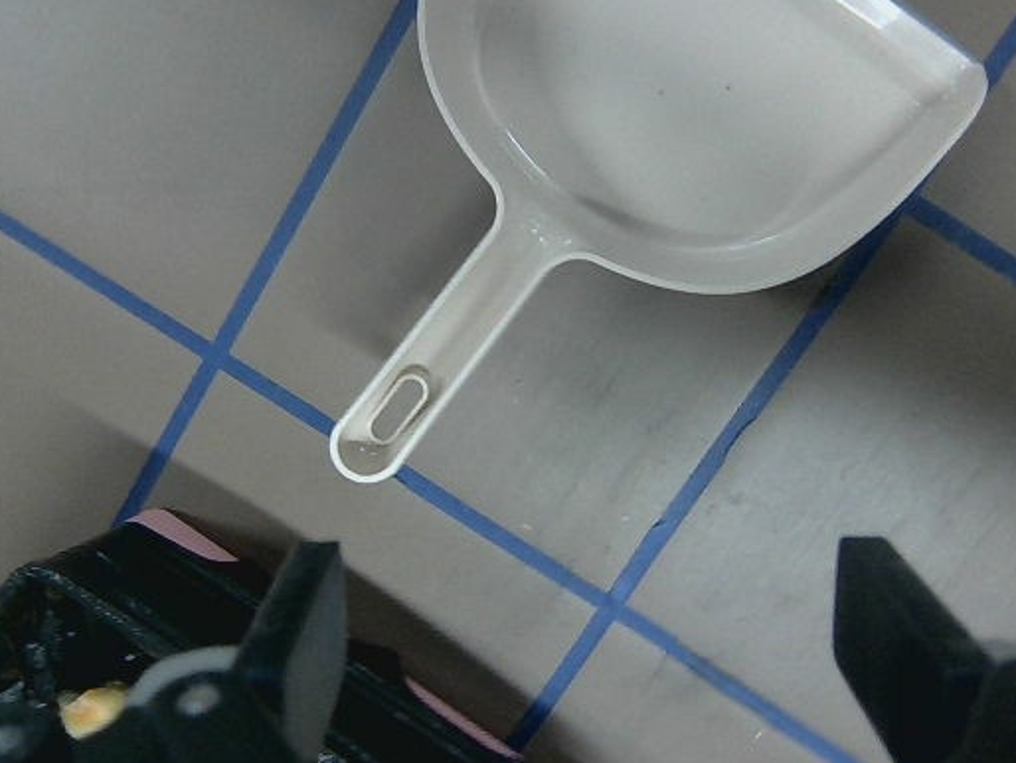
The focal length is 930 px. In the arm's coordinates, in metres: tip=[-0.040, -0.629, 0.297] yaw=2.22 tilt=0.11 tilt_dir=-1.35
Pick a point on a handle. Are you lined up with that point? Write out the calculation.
Handle: pixel (400, 404)
Going straight down, the gripper lands at: (624, 321)
Error right in the picture: about -0.091 m
Error up in the picture: about -0.024 m
Picture right, in the arm's axes = (cos(yaw), sin(yaw)) = (cos(2.22), sin(2.22)) = (-0.605, 0.797)
Picture up, in the arm's axes = (-sin(yaw), cos(yaw)) = (-0.797, -0.605)
Move = error right * picture right + error up * picture up = -0.091 * (-0.605, 0.797) + (-0.024) * (-0.797, -0.605) = (0.074, -0.058) m
Target = tip + move = (-0.040, -0.629) + (0.074, -0.058) = (0.034, -0.687) m
Length of the move = sqrt(0.074^2 + (-0.058)^2) = 0.094 m
Lined up (within 0.02 m)? 0.094 >= 0.02, so no
